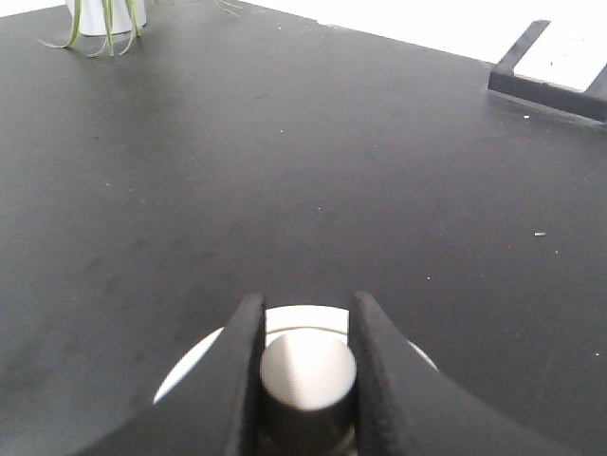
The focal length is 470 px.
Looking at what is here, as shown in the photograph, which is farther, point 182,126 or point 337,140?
point 182,126

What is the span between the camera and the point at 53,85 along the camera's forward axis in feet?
2.410

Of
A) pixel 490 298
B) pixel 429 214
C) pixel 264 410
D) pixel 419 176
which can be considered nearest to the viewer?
pixel 264 410

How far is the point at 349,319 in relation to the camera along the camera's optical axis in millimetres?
111

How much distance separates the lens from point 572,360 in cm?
27.8

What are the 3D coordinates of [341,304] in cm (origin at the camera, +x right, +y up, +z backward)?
(2.6, -6.3, -32.4)

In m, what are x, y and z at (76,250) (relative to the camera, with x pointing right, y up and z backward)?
(-0.188, -0.030, -0.389)

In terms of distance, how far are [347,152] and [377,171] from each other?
0.164 ft

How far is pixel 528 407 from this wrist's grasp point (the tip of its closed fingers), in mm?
195

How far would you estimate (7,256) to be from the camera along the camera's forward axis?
0.388 m

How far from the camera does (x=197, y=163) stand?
0.505 meters

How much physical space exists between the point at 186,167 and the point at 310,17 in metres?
0.615

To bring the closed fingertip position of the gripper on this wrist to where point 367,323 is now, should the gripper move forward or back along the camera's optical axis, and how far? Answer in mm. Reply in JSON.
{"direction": "back", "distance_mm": 21}

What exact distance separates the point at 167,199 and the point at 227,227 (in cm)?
8.2

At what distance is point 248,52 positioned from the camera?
2.766 feet

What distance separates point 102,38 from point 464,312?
0.925 meters

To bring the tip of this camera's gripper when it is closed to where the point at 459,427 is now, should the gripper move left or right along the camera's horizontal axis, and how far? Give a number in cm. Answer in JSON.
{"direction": "right", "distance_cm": 2.1}

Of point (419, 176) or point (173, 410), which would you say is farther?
point (419, 176)

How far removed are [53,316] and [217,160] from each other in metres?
0.236

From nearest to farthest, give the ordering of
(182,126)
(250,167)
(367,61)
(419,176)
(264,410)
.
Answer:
1. (264,410)
2. (419,176)
3. (250,167)
4. (182,126)
5. (367,61)

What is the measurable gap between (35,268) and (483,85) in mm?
572

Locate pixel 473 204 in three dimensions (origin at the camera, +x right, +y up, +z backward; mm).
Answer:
(149, 8, -415)

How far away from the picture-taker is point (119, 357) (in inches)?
11.64

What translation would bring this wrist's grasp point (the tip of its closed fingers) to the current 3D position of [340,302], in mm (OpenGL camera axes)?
(25, -32, -204)

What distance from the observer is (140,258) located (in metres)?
0.376

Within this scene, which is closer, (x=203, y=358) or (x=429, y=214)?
(x=203, y=358)

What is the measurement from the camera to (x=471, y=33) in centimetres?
68.9
